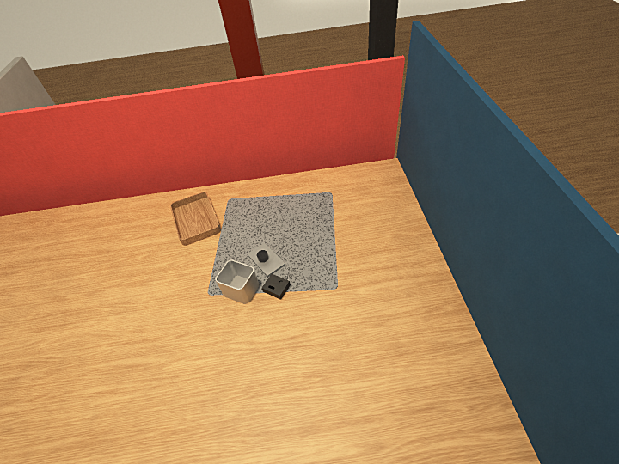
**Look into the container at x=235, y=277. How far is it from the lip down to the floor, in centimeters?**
8

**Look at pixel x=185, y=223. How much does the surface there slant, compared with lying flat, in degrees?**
0

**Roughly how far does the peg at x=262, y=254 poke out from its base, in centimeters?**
2

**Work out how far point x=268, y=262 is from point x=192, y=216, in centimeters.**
38

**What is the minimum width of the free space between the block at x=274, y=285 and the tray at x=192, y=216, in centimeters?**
28

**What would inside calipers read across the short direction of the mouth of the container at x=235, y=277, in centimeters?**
8

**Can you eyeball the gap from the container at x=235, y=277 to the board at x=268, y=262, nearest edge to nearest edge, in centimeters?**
3

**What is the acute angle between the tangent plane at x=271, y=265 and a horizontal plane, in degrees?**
1

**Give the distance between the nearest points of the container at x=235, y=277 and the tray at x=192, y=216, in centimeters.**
20

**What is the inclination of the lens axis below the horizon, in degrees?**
49

